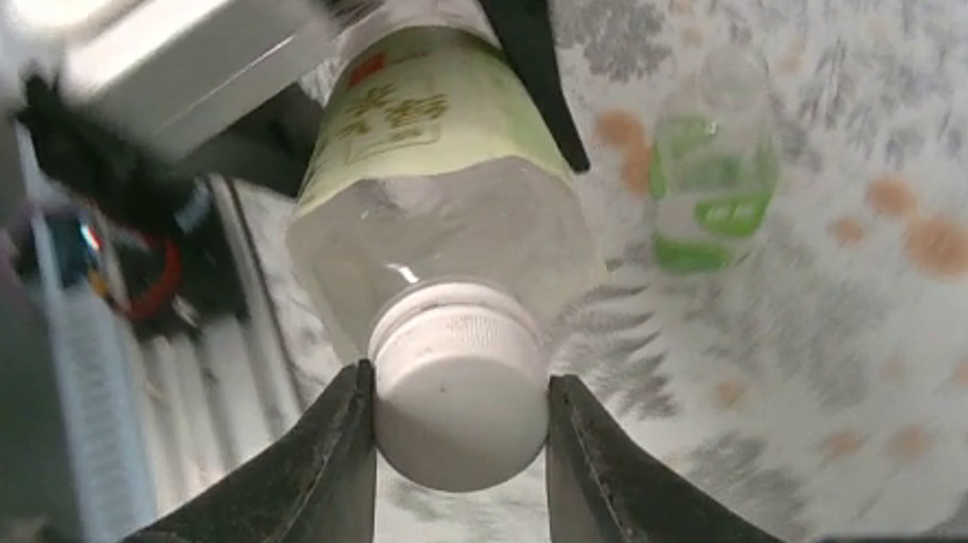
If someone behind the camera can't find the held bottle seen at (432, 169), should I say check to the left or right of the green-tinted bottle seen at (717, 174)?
Left.
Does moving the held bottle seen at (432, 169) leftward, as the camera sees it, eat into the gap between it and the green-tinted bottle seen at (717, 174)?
No.
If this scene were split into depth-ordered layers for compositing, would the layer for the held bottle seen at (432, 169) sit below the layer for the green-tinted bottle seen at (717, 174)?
No.
